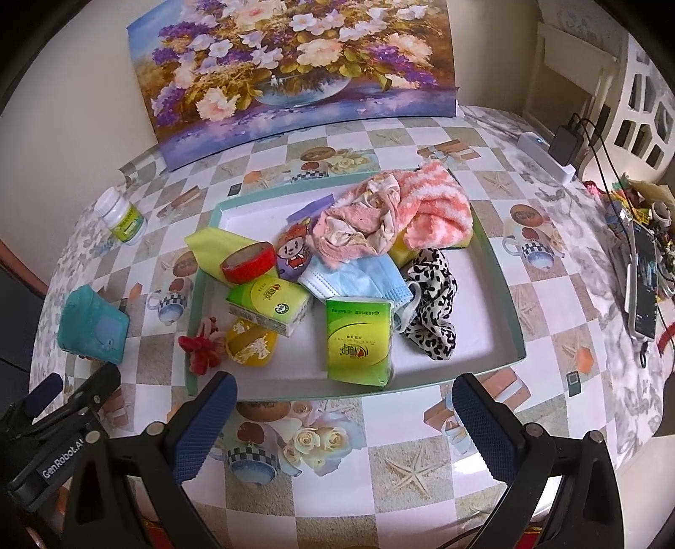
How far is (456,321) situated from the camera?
8.45 inches

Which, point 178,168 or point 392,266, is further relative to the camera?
point 178,168

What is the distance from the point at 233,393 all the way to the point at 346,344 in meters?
0.100

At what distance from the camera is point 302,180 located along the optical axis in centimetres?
34.2

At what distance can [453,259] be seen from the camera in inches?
9.71

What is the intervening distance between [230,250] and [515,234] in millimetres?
327

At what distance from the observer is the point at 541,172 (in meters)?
0.312

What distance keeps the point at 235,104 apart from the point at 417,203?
1.310 ft

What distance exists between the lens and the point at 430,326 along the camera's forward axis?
0.167 metres

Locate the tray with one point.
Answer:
[506, 291]

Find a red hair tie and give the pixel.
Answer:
(202,342)

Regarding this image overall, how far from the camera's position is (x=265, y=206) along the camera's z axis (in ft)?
1.023

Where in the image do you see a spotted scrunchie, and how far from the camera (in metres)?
(432, 304), 0.171 metres

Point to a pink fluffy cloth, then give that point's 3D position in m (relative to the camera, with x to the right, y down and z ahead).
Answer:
(396,215), at (0.045, -0.046, 0.192)

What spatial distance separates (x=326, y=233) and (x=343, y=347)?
91 millimetres

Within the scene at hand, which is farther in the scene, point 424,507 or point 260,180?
point 260,180

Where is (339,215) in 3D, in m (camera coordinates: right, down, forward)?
(0.002, -0.049, 0.213)

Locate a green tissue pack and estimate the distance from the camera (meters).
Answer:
[358, 340], 0.177 meters

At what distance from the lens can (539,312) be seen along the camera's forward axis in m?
0.206

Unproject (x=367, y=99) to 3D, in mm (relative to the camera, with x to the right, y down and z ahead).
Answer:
(52, -318, 390)

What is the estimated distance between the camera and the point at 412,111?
15.91 inches

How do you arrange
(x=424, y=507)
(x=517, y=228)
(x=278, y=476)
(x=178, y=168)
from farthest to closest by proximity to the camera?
(x=178, y=168), (x=517, y=228), (x=278, y=476), (x=424, y=507)

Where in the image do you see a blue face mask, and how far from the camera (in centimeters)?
(358, 280), 20.0 centimeters
